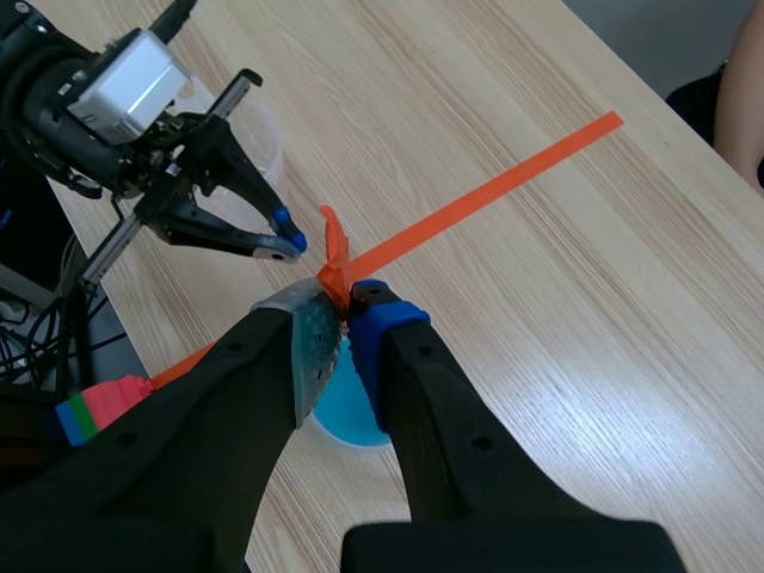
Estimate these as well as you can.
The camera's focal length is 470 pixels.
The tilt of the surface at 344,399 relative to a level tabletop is 2 degrees.
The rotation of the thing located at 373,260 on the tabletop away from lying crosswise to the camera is 33 degrees.
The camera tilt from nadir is 19 degrees.
